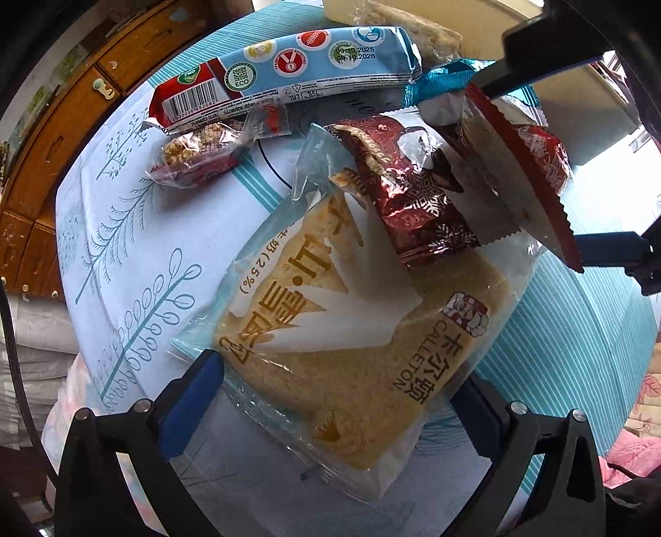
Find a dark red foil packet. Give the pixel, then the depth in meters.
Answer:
[413,194], 0.077 meters

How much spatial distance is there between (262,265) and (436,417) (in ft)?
0.363

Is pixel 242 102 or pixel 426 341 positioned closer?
pixel 426 341

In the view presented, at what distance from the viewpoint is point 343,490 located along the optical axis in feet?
0.337

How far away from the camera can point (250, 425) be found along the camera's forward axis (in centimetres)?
11.4

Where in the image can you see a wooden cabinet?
(54, 124)

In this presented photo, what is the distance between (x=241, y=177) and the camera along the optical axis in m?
0.137

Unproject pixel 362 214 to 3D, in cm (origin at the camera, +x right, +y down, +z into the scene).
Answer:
(1.2, -2.4, 8.8)

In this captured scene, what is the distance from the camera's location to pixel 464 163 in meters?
0.078

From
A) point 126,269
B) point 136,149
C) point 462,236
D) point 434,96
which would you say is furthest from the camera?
point 136,149

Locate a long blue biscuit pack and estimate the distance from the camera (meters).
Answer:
(289,70), 0.096 meters

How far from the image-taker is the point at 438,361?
0.271ft

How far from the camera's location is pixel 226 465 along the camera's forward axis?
0.110 metres

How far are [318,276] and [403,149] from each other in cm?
5.8

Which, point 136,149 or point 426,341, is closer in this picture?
point 426,341

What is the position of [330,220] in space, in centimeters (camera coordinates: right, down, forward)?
(0.1, -2.3, 9.4)

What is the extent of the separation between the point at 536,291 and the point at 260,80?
190 millimetres

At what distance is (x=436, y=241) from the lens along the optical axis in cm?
7.5

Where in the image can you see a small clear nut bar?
(203, 153)

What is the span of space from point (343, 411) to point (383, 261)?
6.0 centimetres

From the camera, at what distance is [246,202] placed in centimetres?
13.4
